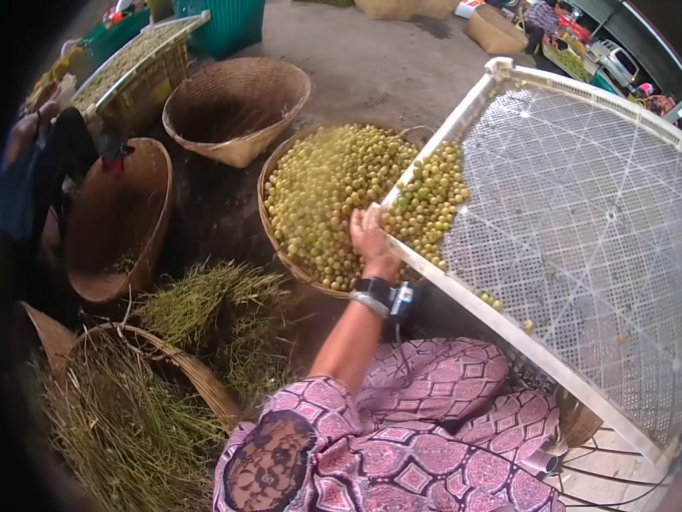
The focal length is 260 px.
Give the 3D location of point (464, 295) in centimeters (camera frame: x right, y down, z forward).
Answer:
(19.3, 6.2, 37.5)

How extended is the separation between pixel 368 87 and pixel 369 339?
46.26 inches

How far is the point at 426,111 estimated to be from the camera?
115.7 centimetres

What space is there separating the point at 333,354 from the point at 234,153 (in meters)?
0.627

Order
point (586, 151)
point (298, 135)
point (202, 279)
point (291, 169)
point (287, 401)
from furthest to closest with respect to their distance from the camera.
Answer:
point (298, 135) → point (291, 169) → point (202, 279) → point (586, 151) → point (287, 401)

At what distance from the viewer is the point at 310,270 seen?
59.3cm

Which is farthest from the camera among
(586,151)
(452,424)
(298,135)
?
(298,135)

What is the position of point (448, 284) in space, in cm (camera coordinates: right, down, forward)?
(17.4, 4.6, 39.9)

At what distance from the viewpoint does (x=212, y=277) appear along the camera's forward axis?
585mm

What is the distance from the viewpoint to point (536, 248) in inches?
13.77

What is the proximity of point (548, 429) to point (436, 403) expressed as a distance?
22.3 cm

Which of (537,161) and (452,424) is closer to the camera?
(537,161)

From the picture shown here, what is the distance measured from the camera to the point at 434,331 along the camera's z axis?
714 mm

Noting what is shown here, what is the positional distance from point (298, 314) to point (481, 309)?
1.626ft

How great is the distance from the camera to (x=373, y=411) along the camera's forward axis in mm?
387

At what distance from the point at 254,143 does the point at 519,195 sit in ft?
2.281

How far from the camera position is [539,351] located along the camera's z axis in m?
0.271

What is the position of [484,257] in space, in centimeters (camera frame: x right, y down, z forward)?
(24.8, 0.1, 40.5)

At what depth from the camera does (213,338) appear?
56.6 cm

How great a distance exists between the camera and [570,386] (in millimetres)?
220

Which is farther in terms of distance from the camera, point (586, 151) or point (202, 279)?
point (202, 279)

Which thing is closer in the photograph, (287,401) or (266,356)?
(287,401)

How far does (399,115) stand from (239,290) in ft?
3.274
